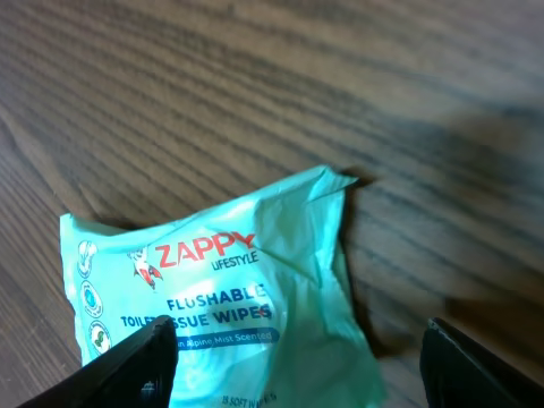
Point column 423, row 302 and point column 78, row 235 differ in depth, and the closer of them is point column 423, row 302.
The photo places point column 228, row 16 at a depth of 0.14 metres.
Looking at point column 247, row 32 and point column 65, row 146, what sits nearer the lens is point column 247, row 32.
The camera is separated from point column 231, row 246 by 0.10 metres.
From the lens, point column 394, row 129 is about 0.11 metres away.
